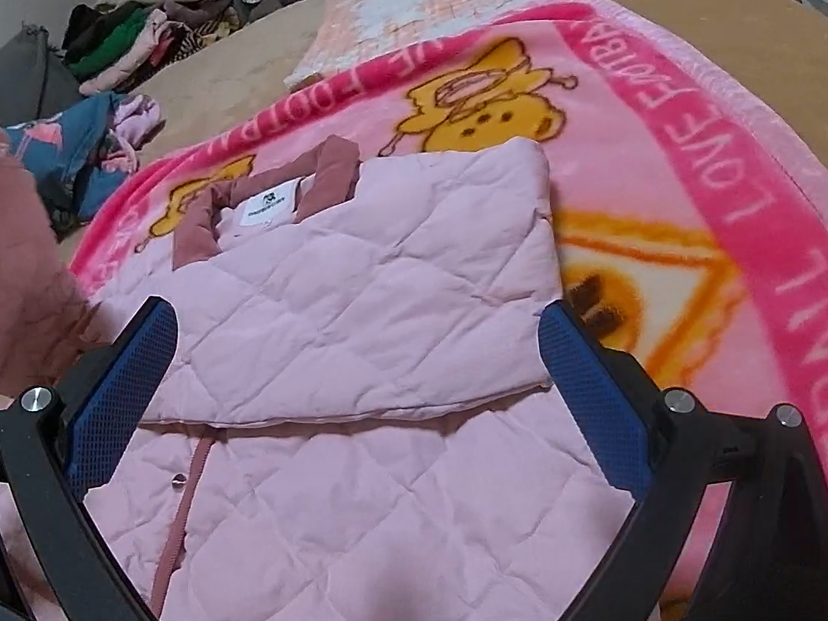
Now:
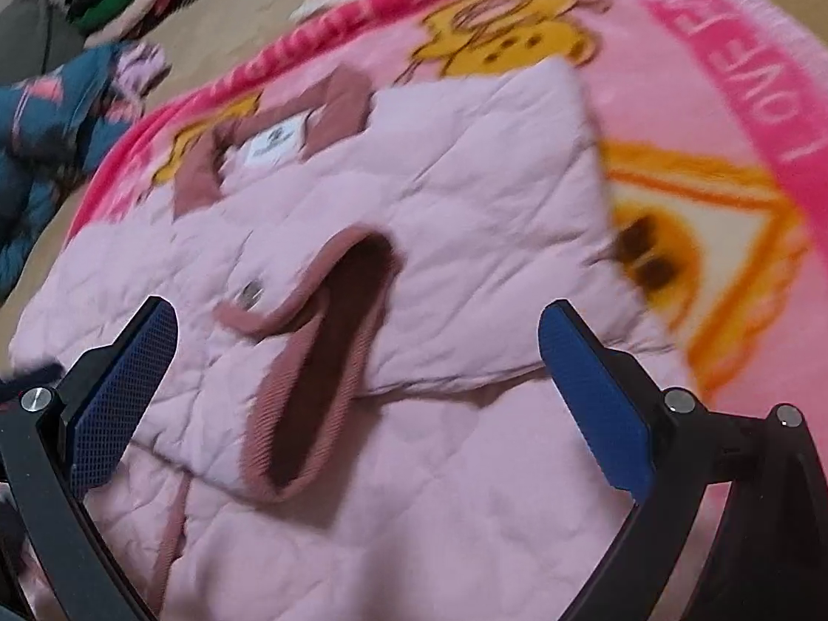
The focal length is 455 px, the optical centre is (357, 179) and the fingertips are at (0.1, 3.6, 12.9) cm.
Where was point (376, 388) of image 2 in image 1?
[356, 414]
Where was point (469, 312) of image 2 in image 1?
[437, 355]
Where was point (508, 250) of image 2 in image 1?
[473, 306]
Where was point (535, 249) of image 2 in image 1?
[495, 305]
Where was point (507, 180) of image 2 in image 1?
[475, 247]
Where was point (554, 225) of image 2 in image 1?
[510, 286]
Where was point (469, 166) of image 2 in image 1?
[443, 235]
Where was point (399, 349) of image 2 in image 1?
[377, 383]
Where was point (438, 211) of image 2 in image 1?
[414, 274]
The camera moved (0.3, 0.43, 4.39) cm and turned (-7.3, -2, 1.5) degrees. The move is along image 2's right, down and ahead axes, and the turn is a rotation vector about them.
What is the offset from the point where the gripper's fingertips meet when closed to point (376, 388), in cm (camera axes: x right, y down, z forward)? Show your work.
Match in image 1: (356, 414)
Lens distortion: too large to triangulate
Depth ~ 19.6 cm
Right of the camera ~ 0.9 cm
Down from the camera ~ 9.8 cm
Offset = (right, down, depth) - fingertips = (0.9, 9.8, 19.6) - (0.1, 3.6, 12.9) = (0.8, 6.2, 6.7) cm
Would closing now pinch that exact spot? no
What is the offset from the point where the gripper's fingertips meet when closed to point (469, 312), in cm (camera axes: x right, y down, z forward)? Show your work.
Match in image 1: (437, 355)
Lens distortion: too large to triangulate
Depth ~ 19.5 cm
Right of the camera ~ 5.0 cm
Down from the camera ~ 6.0 cm
Offset = (right, down, depth) - fingertips = (5.0, 6.0, 19.5) - (0.1, 3.6, 12.9) = (4.9, 2.4, 6.6) cm
Would closing now pinch that exact spot? no
